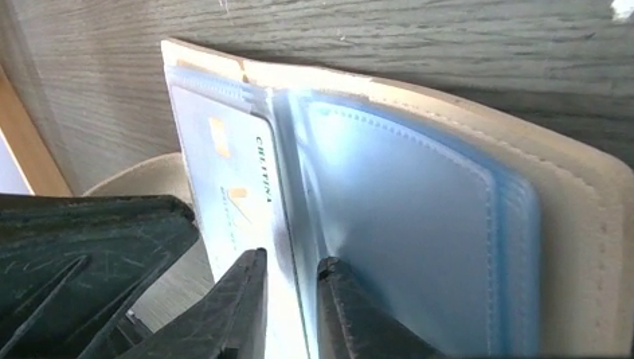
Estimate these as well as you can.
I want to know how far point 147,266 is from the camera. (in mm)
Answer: 197 millimetres
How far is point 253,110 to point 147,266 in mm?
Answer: 84 millimetres
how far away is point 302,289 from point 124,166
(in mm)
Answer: 158 millimetres
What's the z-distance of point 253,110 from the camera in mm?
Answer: 141 millimetres
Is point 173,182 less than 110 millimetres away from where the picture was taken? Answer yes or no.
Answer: No
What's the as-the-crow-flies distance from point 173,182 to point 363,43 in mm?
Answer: 124 millimetres
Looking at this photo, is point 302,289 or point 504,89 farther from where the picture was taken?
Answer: Point 302,289
